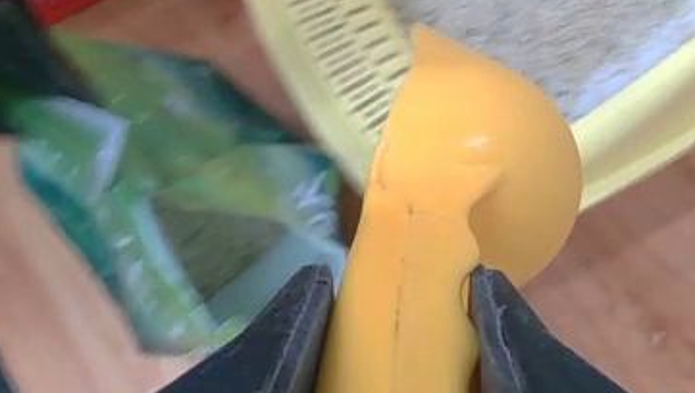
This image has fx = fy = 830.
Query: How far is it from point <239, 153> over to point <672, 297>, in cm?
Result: 28.1
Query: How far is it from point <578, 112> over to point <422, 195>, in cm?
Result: 41.7
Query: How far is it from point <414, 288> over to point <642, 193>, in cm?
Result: 43.8
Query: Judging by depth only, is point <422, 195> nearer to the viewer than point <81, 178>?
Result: yes
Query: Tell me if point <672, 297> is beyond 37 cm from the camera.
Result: yes
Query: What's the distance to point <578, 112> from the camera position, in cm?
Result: 54.2
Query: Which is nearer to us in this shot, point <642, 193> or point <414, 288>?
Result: point <414, 288>
